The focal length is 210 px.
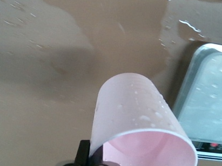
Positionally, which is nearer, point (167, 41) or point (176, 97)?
point (167, 41)

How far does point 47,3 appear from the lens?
0.862 ft

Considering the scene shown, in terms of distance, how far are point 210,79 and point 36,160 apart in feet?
1.064

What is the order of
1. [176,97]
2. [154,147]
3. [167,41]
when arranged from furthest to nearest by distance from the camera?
[176,97], [167,41], [154,147]

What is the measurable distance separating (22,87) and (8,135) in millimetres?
100

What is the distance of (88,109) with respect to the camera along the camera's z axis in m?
0.340

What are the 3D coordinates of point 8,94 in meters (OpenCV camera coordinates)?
(-0.158, 0.017, 0.317)

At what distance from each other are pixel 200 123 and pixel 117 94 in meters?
0.208

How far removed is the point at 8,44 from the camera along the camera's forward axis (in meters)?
0.283

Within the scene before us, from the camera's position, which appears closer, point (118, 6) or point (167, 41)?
point (118, 6)

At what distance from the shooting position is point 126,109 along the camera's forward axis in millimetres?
141

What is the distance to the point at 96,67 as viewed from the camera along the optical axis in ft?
1.008

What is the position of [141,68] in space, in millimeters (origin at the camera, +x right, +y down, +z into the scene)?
(45, -22, 313)

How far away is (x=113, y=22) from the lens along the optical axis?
0.280m

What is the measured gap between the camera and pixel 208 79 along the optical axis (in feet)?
0.937

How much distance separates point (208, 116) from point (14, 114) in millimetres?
302

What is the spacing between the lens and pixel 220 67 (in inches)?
10.95
